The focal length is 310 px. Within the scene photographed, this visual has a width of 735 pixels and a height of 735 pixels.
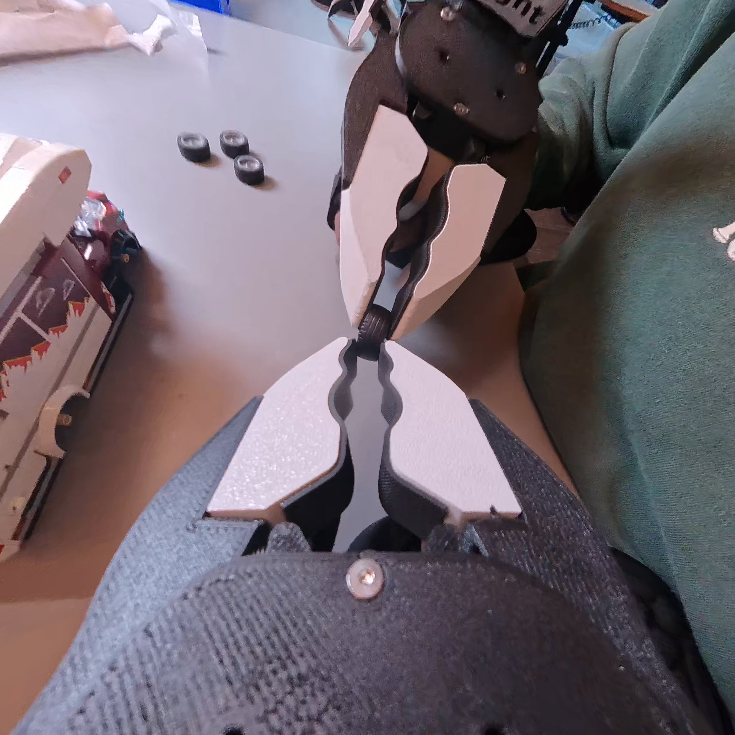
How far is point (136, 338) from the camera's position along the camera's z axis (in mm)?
178

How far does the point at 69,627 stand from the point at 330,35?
0.86m

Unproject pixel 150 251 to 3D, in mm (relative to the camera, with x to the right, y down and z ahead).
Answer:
(-147, -79, 210)

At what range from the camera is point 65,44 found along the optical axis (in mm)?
293

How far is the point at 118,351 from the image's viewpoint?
0.17 meters

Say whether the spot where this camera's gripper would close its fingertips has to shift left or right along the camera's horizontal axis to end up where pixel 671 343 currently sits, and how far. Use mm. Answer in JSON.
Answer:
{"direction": "right", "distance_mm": 153}

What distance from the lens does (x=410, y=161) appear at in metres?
0.13

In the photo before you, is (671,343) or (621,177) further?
(621,177)

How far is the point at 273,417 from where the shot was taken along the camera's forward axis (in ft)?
0.29

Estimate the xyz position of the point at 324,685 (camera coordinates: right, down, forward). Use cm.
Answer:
(-0.5, 4.1, 4.0)

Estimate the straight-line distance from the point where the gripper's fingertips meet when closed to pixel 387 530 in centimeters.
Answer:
8.9

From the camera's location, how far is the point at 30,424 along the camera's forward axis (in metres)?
0.12

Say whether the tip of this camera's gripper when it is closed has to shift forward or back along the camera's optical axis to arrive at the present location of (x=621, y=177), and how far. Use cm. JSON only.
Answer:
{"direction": "forward", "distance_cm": 6.6}

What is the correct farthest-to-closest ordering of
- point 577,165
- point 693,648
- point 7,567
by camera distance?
point 577,165 → point 693,648 → point 7,567

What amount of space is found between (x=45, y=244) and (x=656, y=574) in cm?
32.7

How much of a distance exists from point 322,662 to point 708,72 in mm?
322

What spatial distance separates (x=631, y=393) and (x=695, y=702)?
13.5 centimetres

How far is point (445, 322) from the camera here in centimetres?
23.9

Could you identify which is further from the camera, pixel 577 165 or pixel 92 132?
pixel 577 165

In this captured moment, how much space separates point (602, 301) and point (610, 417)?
73mm

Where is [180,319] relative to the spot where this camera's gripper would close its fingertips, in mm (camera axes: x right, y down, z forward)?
(-115, -20, 46)

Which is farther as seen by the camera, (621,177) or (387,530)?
(621,177)

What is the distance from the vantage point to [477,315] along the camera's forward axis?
0.25 meters

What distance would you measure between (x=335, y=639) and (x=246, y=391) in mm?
151

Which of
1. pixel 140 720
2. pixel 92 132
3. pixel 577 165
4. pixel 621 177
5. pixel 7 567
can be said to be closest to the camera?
pixel 140 720

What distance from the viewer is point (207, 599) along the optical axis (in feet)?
0.15

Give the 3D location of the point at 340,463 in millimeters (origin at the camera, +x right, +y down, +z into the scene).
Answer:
(-6, 23, 74)
